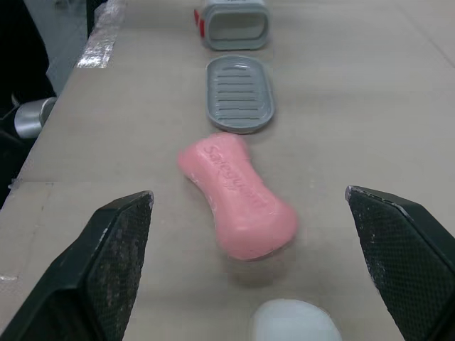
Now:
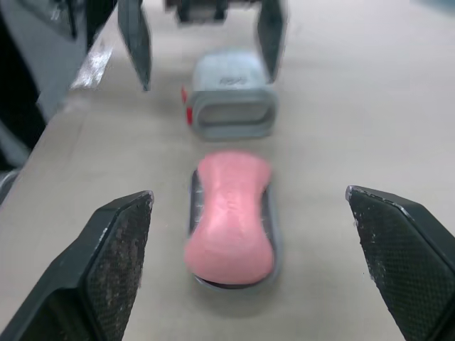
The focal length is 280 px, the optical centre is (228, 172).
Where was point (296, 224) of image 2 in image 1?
[285, 95]
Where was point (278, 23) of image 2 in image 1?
out of view
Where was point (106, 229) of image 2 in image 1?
on the gripper
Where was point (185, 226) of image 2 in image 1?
[202, 98]
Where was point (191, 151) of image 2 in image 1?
[203, 56]
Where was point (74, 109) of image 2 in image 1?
[105, 30]
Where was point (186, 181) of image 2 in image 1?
[201, 73]
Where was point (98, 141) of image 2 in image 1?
[128, 50]
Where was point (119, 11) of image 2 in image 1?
out of view
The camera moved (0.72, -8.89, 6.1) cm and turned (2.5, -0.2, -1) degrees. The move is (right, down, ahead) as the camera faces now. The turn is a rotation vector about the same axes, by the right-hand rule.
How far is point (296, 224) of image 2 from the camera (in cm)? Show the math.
Match in image 1: (285, 95)
Lens distortion: small
With the camera's turn undone = (285, 95) rotated by (-2.5, 0.2, 1) degrees = (287, 109)
Parallax in y = 109 - 224 = -115 px
Pixels from centre = 109 - 172 = -63 px
Depth = (focal length * move down - pixels from centre * move ahead) / parallax = (280 * (-8.89) - (-63) * 6.1) / (-115) = (-2489.2 - (-384.3)) / (-115) = -2104.9 / (-115) = 18.3 cm
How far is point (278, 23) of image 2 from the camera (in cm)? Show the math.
Match in image 1: out of view, so can't triangulate
Depth ≈ 18.3 cm
